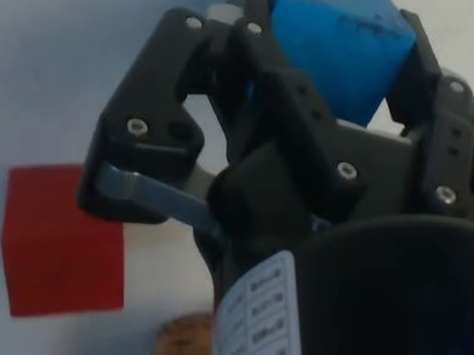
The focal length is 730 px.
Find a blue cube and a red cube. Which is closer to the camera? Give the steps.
Blue cube: at (331, 39), depth: about 21.2 cm
Red cube: at (62, 238), depth: about 30.4 cm
Compare the depths: 21.2 < 30.4
Closer to the camera: blue cube
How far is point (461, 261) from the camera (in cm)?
11.5
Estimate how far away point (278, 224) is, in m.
0.14
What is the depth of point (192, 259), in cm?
39.2
